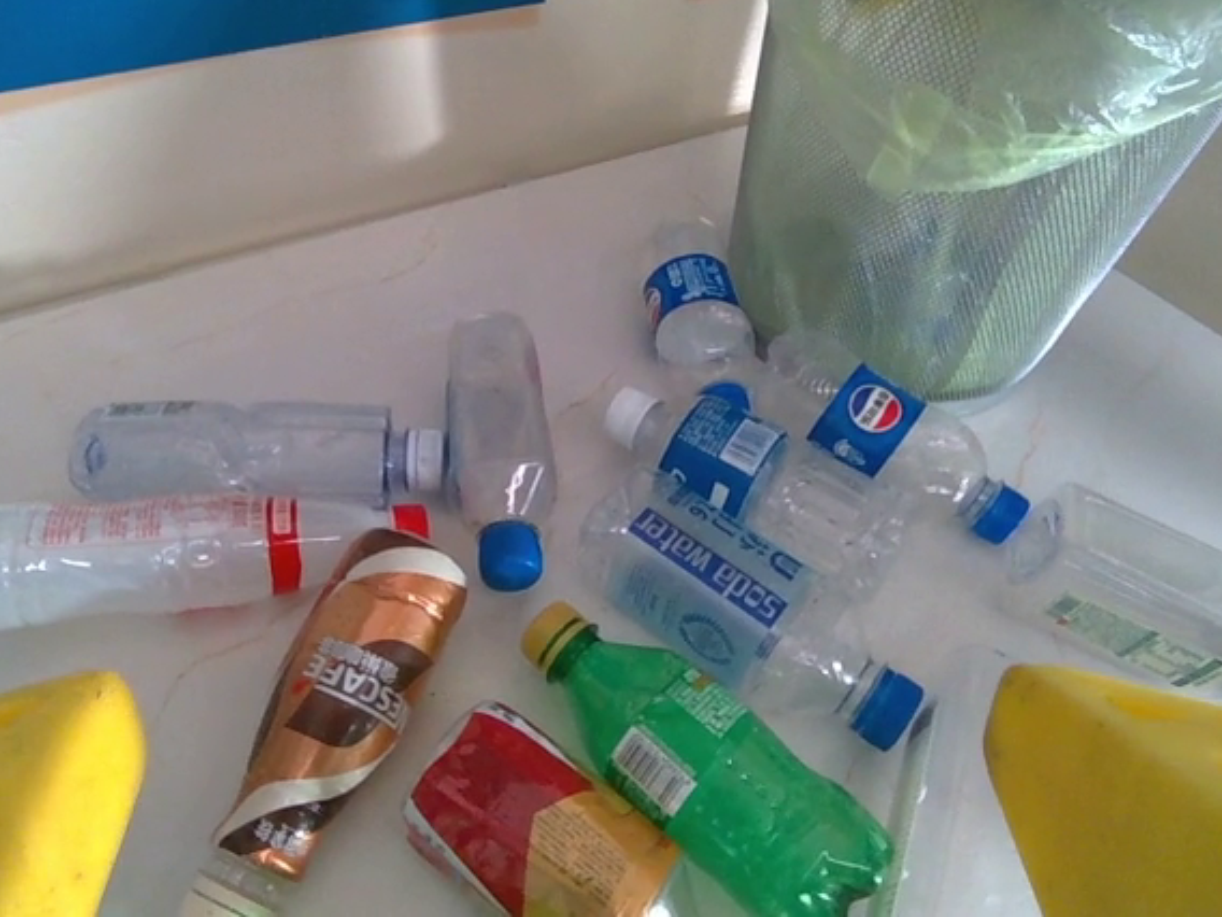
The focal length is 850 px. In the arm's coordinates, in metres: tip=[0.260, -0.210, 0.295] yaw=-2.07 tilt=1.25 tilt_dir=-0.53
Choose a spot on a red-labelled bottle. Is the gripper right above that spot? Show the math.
Red-labelled bottle: at (526, 821)
Spot straight below the gripper: below the image
Offset right in the image ≈ 0.004 m
Offset up in the image ≈ 0.066 m
Image right, in the arm's axes = (cos(yaw), sin(yaw)) = (cos(-2.07), sin(-2.07)) = (-0.479, -0.878)
Image up, in the arm's axes = (-sin(yaw), cos(yaw)) = (0.878, -0.479)
Move = offset right × image right + offset up × image up = 0.004 × (-0.479, -0.878) + 0.066 × (0.878, -0.479) = (0.056, -0.035) m
New position = tip + move = (0.260, -0.210) + (0.056, -0.035) = (0.316, -0.245) m
Distance to move = √(0.056² + (-0.035)²) = 0.066 m
Lined up (within 0.02 m)? 0.066 ≥ 0.02, so no
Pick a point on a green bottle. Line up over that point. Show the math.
Green bottle: at (719, 778)
Spot straight below the gripper: below the image
Offset right in the image ≈ 0.075 m
Offset up in the image ≈ 0.082 m
Image right, in the arm's axes = (cos(yaw), sin(yaw)) = (cos(-2.07), sin(-2.07)) = (-0.479, -0.878)
Image up, in the arm's axes = (-sin(yaw), cos(yaw)) = (0.878, -0.479)
Move = offset right × image right + offset up × image up = 0.075 × (-0.479, -0.878) + 0.082 × (0.878, -0.479) = (0.036, -0.105) m
New position = tip + move = (0.260, -0.210) + (0.036, -0.105) = (0.296, -0.315) m
Distance to move = √(0.036² + (-0.105)²) = 0.111 m
Lined up before moving (within 0.02 m)? 0.111 ≥ 0.02, so no
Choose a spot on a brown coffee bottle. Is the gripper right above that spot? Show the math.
Brown coffee bottle: at (343, 702)
Spot straight below the gripper: below the image
Offset right in the image ≈ -0.067 m
Offset up in the image ≈ 0.110 m
Image right, in the arm's axes = (cos(yaw), sin(yaw)) = (cos(-2.07), sin(-2.07)) = (-0.479, -0.878)
Image up, in the arm's axes = (-sin(yaw), cos(yaw)) = (0.878, -0.479)
Move = offset right × image right + offset up × image up = -0.067 × (-0.479, -0.878) + 0.110 × (0.878, -0.479) = (0.129, 0.006) m
New position = tip + move = (0.260, -0.210) + (0.129, 0.006) = (0.389, -0.204) m
Distance to move = √(0.129² + 0.006²) = 0.129 m
Lined up (within 0.02 m)? 0.129 ≥ 0.02, so no
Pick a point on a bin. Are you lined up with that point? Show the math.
Bin: at (956, 143)
Spot straight below the gripper: below the image
Offset right in the image ≈ 0.189 m
Offset up in the image ≈ 0.309 m
Image right, in the arm's axes = (cos(yaw), sin(yaw)) = (cos(-2.07), sin(-2.07)) = (-0.479, -0.878)
Image up, in the arm's axes = (-sin(yaw), cos(yaw)) = (0.878, -0.479)
Move = offset right × image right + offset up × image up = 0.189 × (-0.479, -0.878) + 0.309 × (0.878, -0.479) = (0.181, -0.314) m
New position = tip + move = (0.260, -0.210) + (0.181, -0.314) = (0.441, -0.524) m
Distance to move = √(0.181² + (-0.314)²) = 0.362 m
Lined up (within 0.02 m)? 0.362 ≥ 0.02, so no
